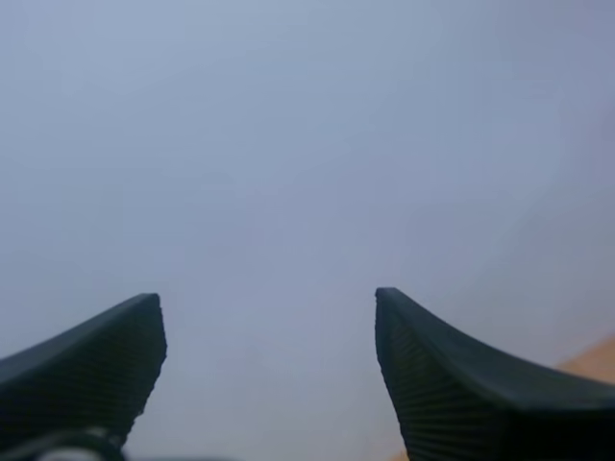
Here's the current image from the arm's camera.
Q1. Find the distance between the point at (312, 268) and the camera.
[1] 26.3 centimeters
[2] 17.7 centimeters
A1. [1]

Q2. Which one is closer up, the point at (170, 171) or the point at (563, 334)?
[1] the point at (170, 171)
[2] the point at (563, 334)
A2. [1]

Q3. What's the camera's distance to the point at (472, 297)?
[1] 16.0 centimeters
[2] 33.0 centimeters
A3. [2]

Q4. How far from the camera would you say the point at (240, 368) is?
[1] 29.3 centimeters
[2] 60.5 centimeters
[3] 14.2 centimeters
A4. [1]

